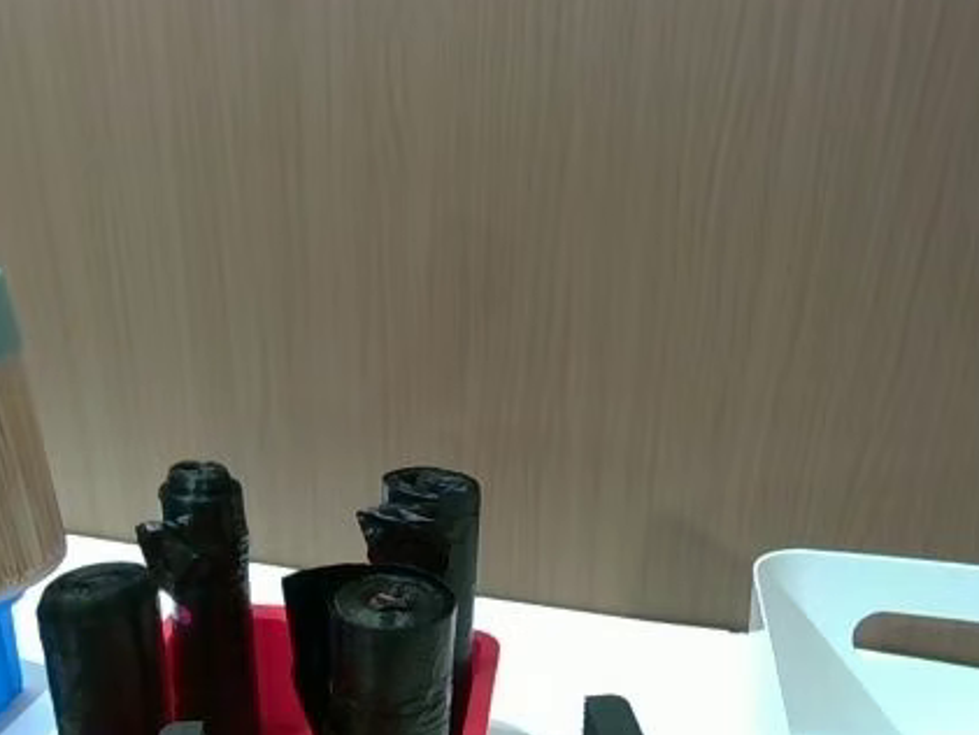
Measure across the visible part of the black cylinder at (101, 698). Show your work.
Physical span ≈ 4.1 cm
Endpoints: (53, 703), (164, 692)
Span in pixels = √((164 - 53)² + (703 - 692)²) = 112 px
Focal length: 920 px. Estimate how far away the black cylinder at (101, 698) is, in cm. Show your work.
Distance = focal length · physical span / span in pixels = 920 · 4.1 / 112 = 33.7 cm
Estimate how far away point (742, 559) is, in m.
0.59
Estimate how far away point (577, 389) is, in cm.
58.1
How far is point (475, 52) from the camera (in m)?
0.53
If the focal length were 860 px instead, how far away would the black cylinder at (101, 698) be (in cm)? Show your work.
Distance = focal length · physical span / span in pixels = 860 · 4.1 / 112 = 31.5 cm
